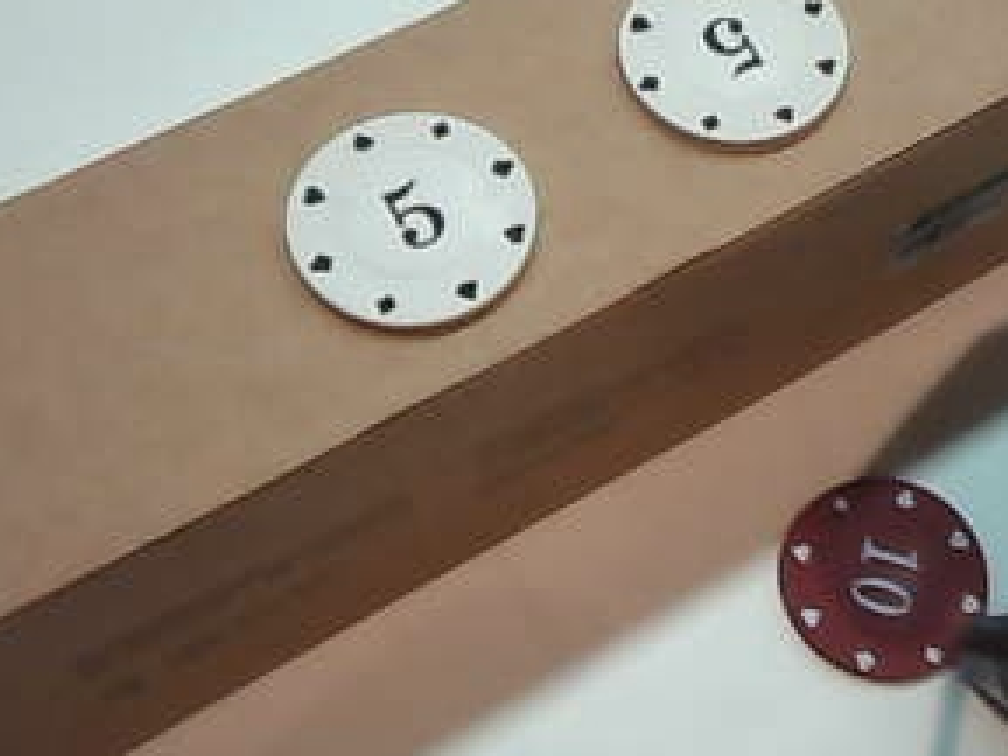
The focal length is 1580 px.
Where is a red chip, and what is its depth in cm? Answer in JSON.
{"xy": [883, 568], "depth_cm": 29.4}
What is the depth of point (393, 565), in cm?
27.3
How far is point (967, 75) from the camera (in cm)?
26.5
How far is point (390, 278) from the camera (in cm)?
24.0
